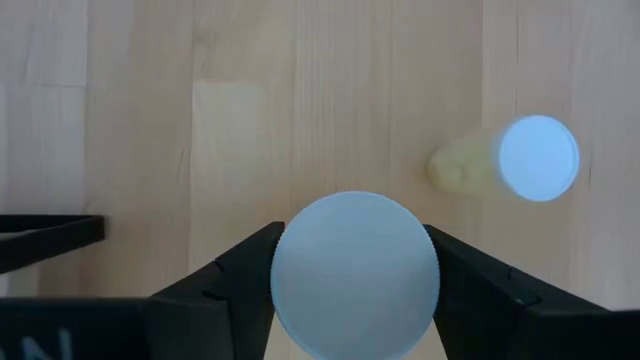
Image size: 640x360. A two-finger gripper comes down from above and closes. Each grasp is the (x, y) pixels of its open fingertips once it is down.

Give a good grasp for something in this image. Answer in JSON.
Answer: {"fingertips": [[476, 103], [489, 224]]}

